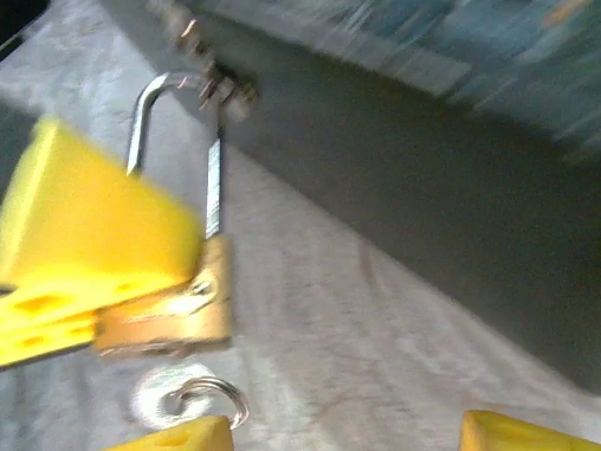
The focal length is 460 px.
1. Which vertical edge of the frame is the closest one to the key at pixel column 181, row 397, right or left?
Left.
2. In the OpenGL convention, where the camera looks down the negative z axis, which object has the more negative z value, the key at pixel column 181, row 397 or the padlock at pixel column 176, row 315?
The key.
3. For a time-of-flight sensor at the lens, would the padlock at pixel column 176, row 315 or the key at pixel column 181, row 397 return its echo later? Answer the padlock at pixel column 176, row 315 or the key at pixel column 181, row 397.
The key.
